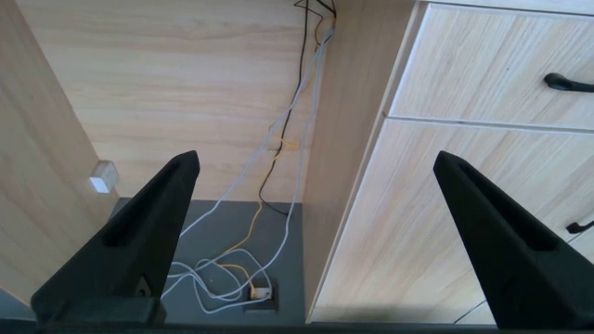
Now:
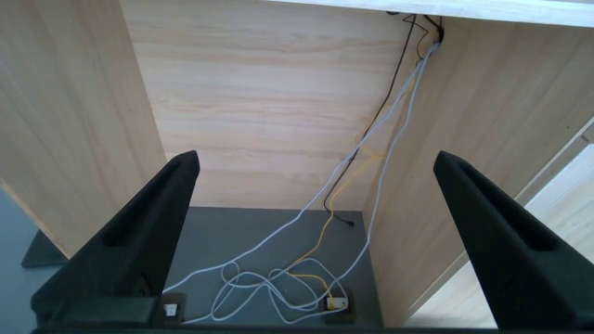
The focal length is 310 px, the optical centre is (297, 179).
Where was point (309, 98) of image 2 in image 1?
[222, 87]
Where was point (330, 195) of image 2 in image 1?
[263, 186]
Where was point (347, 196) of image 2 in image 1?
[279, 187]
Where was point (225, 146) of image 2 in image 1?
[149, 135]
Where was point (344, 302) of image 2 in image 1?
[268, 293]
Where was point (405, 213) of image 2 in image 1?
[316, 203]
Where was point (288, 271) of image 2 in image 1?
[216, 261]
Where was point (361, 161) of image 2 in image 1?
[289, 152]
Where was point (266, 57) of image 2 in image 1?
[170, 45]
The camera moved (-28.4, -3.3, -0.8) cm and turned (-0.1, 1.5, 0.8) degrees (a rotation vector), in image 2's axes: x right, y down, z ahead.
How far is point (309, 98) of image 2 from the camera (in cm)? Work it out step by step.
Same point in image 1: (222, 87)
Lens distortion: small
With the camera's turn undone = (222, 87) rotated by (0.1, -1.5, -0.8) degrees = (212, 87)
Disparity in x = 212 - 309 = -97 px
Pixels from centre = 212 - 297 = -85 px
Depth = (focal length · move right - pixels from centre · move ahead) / disparity = (310 · (-28.4) - (-85) · (-0.8)) / (-97) = (-8804 - 68) / (-97) = -8872 / (-97) = 91.5 cm
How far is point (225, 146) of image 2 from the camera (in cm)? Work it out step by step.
Same point in image 1: (149, 135)
Lens distortion: small
With the camera's turn undone = (149, 135) rotated by (0.1, -1.5, -0.8) degrees = (138, 136)
Disparity in x = 138 - 225 = -87 px
Pixels from centre = 138 - 297 = -159 px
Depth = (focal length · move right - pixels from centre · move ahead) / disparity = (310 · (-28.4) - (-159) · (-0.8)) / (-87) = (-8804 - 127.2) / (-87) = -8931.2 / (-87) = 102.7 cm
